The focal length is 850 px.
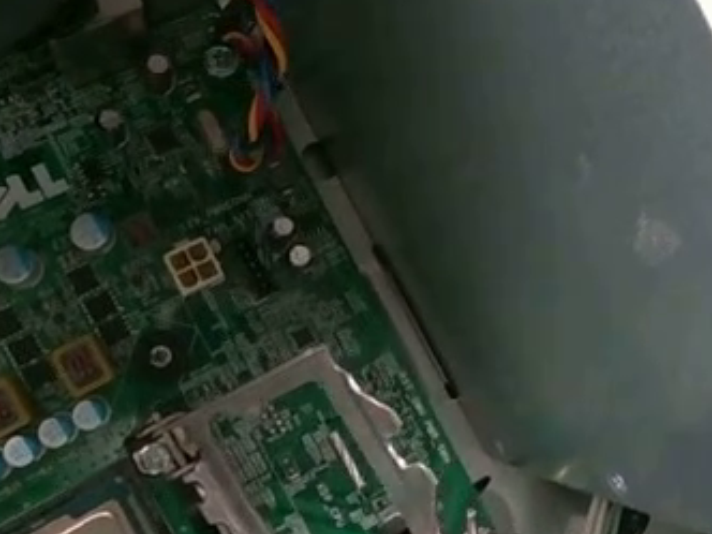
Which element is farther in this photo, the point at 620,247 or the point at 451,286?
the point at 451,286

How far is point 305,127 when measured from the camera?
21.8 centimetres

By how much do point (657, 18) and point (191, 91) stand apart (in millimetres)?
144

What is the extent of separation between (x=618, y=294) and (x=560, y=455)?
0.06 meters

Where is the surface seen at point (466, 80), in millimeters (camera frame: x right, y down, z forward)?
(16, -28, 124)

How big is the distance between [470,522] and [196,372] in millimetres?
75

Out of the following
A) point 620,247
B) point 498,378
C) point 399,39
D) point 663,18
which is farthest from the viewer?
point 498,378

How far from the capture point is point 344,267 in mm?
207

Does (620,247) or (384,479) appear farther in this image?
(384,479)

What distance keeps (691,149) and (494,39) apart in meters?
0.04

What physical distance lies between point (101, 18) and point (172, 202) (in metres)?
0.04

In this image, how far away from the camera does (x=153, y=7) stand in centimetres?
19.3

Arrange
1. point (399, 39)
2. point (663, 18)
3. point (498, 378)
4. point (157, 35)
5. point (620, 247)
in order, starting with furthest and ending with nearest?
point (157, 35) > point (498, 378) > point (399, 39) > point (620, 247) > point (663, 18)

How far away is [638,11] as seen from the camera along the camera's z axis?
8.0cm

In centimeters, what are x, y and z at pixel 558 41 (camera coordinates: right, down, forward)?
(2.3, -2.6, 9.5)

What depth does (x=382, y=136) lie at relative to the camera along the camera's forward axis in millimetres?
173

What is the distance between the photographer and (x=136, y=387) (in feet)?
0.64

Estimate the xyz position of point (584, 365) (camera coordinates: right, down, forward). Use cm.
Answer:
(3.7, 1.6, 13.3)

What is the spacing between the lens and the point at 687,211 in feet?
0.29

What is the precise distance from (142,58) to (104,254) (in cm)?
4.5

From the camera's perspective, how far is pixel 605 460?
5.63 inches

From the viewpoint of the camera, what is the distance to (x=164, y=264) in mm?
199
